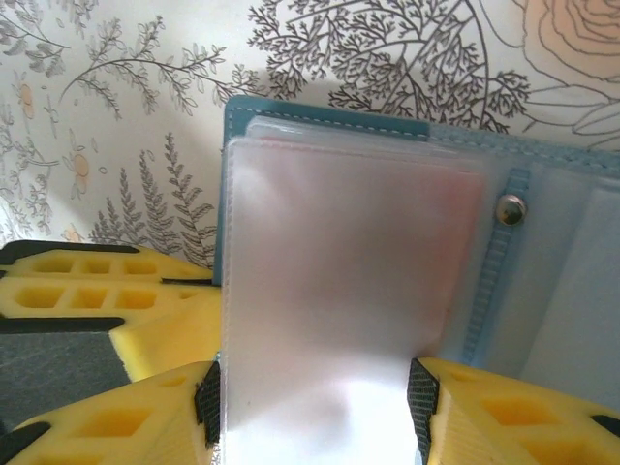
(1) Find the real distance, not the image one, between pixel [429, 372] and pixel [546, 251].
Solution: 3.7 centimetres.
(2) Work out how far pixel [546, 251] is from the camera's viewpoint.
Solution: 8.2 centimetres.
(3) Is it pixel [415, 322] or pixel [122, 175] that's closer to the camera?
Solution: Pixel [415, 322].
